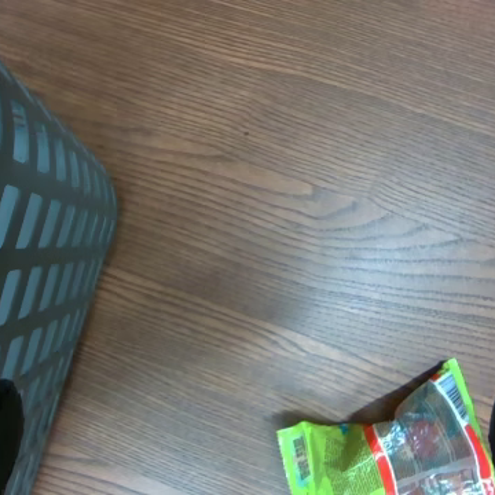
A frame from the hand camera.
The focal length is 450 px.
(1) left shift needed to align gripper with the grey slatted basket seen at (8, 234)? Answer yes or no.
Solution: yes
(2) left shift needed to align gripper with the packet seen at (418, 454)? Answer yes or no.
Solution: no
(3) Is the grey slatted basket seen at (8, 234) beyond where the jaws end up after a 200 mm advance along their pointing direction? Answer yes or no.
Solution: no
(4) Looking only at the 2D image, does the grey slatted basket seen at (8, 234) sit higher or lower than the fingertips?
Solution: higher
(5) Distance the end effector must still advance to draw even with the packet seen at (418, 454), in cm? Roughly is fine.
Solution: 17 cm
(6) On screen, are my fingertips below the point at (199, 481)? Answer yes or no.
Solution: no
